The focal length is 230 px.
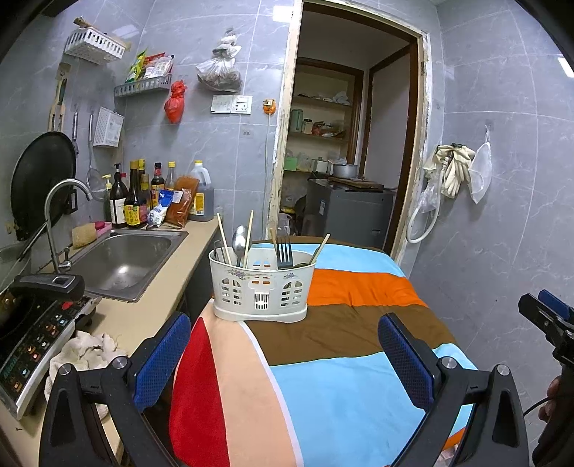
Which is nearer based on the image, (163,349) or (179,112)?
(163,349)

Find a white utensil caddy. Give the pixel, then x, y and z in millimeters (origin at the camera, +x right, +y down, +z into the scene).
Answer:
(260, 287), at (-44, 91, 376)

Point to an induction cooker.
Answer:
[26,335]

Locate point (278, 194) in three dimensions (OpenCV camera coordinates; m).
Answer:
(-0.037, -0.175, 1.018)

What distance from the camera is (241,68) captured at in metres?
0.780

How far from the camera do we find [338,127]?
2.146 metres

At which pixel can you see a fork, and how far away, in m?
(285,252), 0.354 m

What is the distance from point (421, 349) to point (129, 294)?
0.529 meters

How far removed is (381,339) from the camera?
10.1 cm

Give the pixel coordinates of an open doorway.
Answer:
(344,158)

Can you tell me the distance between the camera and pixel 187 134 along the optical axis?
859mm

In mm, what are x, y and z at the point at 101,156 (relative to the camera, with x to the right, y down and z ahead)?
(-761, -335, 664)

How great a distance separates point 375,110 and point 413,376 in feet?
7.209

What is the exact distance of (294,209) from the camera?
211.8 cm

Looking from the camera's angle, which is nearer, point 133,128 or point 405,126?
point 133,128

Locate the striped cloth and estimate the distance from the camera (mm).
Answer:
(344, 324), 412 mm

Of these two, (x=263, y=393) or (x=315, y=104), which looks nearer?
(x=263, y=393)

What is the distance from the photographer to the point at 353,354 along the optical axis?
1.096 ft

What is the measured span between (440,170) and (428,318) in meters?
0.757

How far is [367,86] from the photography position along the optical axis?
183.2 centimetres

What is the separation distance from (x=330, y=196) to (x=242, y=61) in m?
0.931

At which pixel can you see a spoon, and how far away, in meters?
(239, 238), 0.419 meters

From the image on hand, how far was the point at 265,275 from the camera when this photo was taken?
14.36 inches
